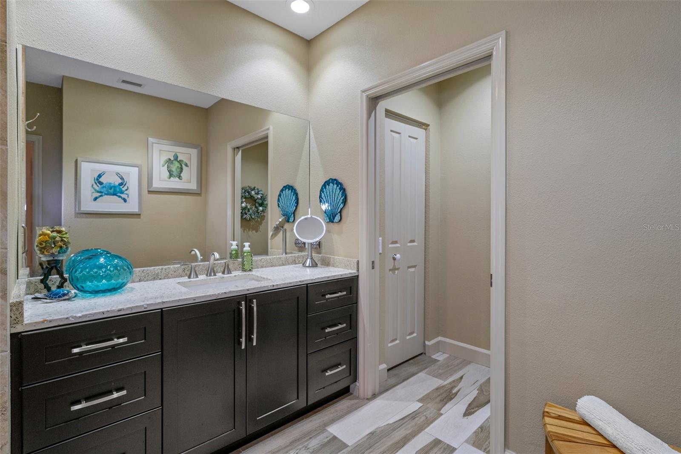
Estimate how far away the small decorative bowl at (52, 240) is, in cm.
137.3
